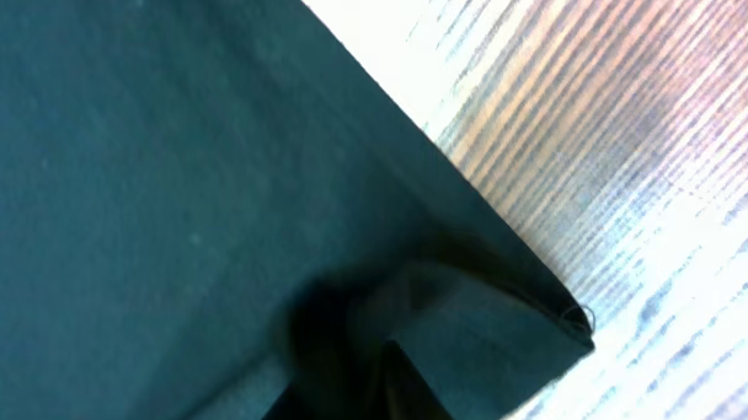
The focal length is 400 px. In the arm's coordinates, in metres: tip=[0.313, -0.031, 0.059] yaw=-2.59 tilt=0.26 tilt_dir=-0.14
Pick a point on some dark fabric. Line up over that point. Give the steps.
Dark fabric: pixel (203, 167)
Where the gripper would land: (393, 257)
Gap right in the image ≈ -0.081 m
Gap up in the image ≈ 0.034 m
Image right, in the arm's axes = (cos(yaw), sin(yaw)) = (cos(-2.59), sin(-2.59)) = (-0.852, -0.524)
Image up, in the arm's axes = (-sin(yaw), cos(yaw)) = (0.524, -0.852)
Move = gap right · image right + gap up · image up = -0.081 · (-0.852, -0.524) + 0.034 · (0.524, -0.852) = (0.087, 0.013) m
New position = tip + move = (0.313, -0.031) + (0.087, 0.013) = (0.400, -0.018) m
Length of the move = √(0.087² + 0.013²) = 0.088 m
Lined up to begin with (within 0.02 m)? 0.088 ≥ 0.02, so no
